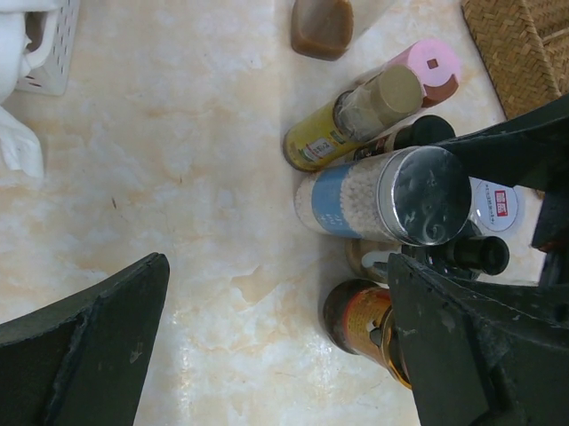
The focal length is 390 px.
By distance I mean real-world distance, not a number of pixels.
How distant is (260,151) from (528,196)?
32.0cm

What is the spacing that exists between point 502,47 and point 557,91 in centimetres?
7.2

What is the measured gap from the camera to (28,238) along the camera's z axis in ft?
0.926

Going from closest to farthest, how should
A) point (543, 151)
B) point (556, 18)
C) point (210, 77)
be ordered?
point (543, 151) < point (210, 77) < point (556, 18)

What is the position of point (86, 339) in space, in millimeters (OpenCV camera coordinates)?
(-45, 29, 85)

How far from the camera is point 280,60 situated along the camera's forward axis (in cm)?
35.8

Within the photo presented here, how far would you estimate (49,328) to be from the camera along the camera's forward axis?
7.5cm

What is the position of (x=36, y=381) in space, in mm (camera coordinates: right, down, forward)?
(-45, 30, 68)

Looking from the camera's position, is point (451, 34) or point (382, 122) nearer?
point (382, 122)

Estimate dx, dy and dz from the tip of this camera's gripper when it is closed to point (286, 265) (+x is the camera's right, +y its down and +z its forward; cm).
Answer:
(0.5, 2.8, 19.7)

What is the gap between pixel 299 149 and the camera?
31.8cm

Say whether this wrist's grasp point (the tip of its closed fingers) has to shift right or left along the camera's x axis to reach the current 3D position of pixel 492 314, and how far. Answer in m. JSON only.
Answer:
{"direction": "right", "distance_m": 0.051}

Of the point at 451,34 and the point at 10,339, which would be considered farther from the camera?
the point at 451,34

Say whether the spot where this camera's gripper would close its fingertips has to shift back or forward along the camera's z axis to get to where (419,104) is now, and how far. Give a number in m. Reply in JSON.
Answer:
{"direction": "forward", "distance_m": 0.070}

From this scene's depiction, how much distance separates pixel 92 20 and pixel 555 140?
0.336 m

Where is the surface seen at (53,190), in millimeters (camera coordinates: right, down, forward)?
(-178, -17, 290)

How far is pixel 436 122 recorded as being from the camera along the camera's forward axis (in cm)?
28.1

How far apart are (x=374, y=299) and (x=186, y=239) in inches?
6.26

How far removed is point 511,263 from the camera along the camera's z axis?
42.9cm

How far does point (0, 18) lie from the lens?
0.197m

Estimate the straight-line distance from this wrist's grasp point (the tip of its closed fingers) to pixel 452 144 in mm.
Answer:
142

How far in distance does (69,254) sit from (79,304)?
230 millimetres

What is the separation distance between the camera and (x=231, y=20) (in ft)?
1.133

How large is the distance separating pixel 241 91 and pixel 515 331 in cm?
31.0

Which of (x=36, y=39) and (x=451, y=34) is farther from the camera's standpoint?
(x=451, y=34)

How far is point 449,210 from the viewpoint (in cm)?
22.4

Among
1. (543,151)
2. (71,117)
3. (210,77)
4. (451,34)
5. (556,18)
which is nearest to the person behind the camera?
(543,151)
